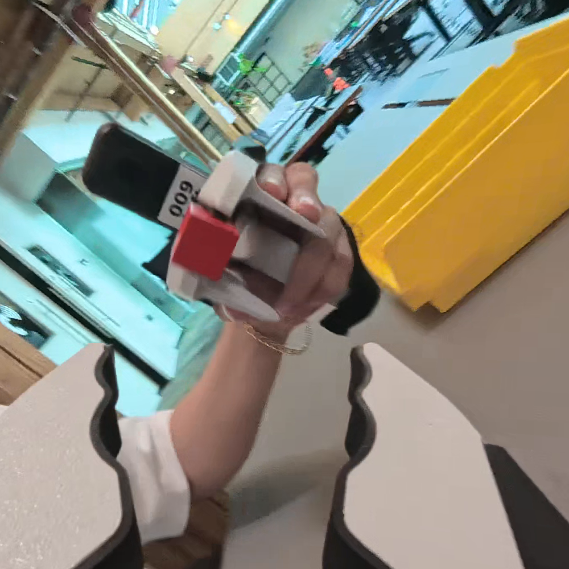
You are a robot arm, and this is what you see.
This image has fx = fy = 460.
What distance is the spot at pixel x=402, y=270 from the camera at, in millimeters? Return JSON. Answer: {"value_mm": 459}
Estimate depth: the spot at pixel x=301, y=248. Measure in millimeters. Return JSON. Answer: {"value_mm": 273}
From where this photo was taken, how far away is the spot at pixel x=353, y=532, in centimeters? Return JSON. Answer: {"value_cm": 6.7}
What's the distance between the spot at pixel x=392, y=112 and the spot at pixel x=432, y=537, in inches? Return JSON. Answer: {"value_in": 59.6}
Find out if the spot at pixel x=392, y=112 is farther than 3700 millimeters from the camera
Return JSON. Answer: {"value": false}
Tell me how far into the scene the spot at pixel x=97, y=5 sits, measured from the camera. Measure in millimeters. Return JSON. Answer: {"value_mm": 4890}
